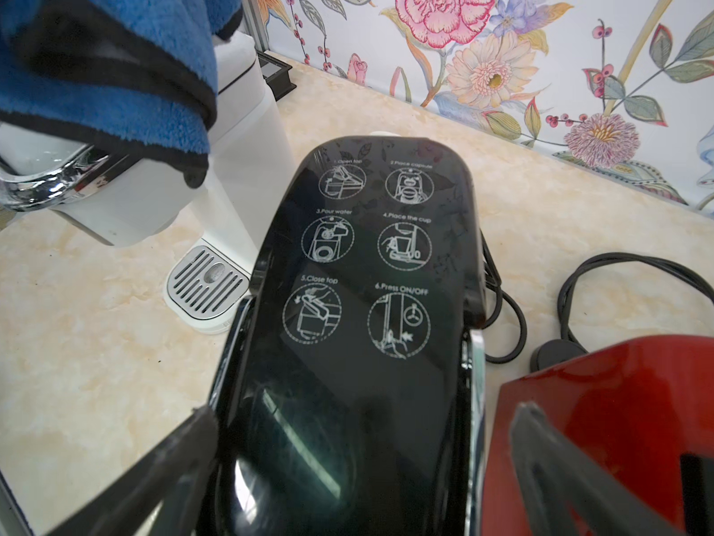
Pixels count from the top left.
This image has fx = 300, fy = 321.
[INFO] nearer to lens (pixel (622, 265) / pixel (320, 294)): pixel (320, 294)
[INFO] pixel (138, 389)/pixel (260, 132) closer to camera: pixel (260, 132)
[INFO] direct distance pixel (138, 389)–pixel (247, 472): 33.7 centimeters
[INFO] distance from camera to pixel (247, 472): 9.2 centimeters
